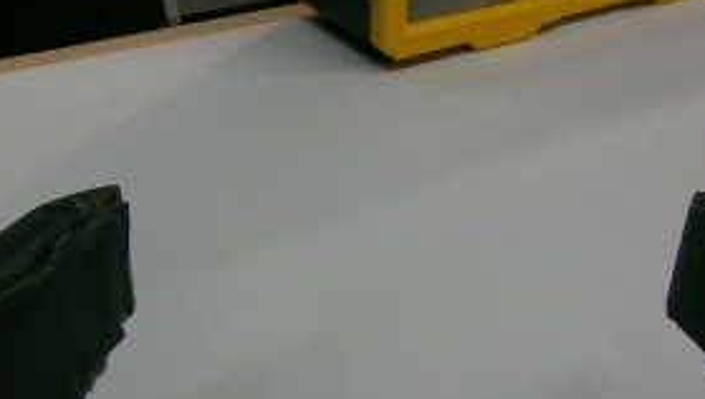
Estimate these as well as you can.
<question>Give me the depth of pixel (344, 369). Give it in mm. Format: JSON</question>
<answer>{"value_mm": 174}</answer>
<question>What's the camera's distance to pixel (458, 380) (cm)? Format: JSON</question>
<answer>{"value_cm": 17.0}</answer>
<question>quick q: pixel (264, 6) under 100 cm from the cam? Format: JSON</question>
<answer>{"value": false}</answer>
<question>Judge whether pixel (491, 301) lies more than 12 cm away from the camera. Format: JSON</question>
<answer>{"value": true}</answer>
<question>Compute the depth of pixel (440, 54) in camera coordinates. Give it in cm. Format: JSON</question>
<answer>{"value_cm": 37.8}</answer>
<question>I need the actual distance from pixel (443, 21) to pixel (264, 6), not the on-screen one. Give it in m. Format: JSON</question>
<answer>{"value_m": 1.538}</answer>
